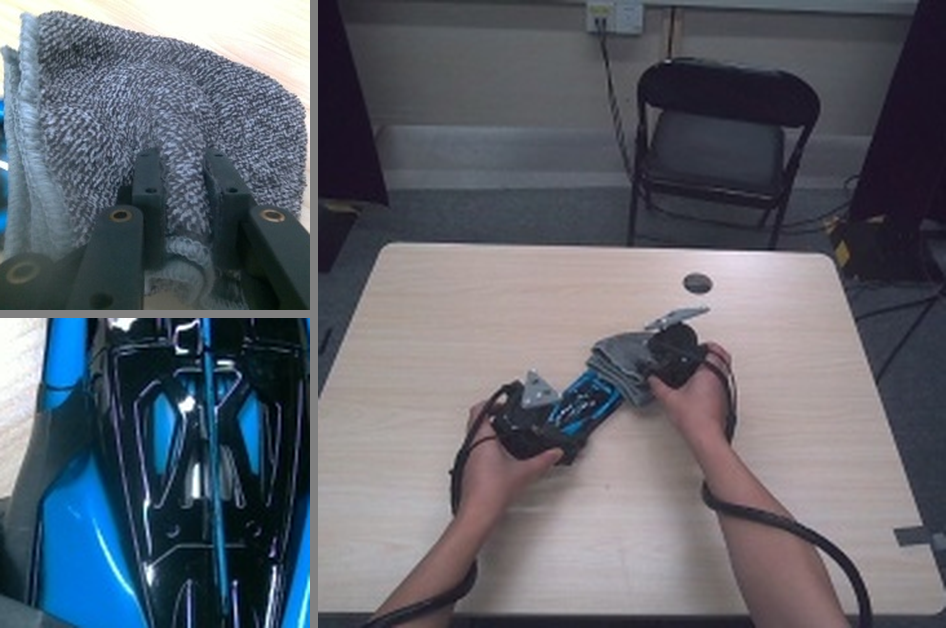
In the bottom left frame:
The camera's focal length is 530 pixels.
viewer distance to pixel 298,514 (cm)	7.5
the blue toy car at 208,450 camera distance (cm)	7.7
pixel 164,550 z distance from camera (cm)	7.1
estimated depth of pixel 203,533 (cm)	7.2
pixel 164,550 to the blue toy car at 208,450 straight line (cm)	1.6
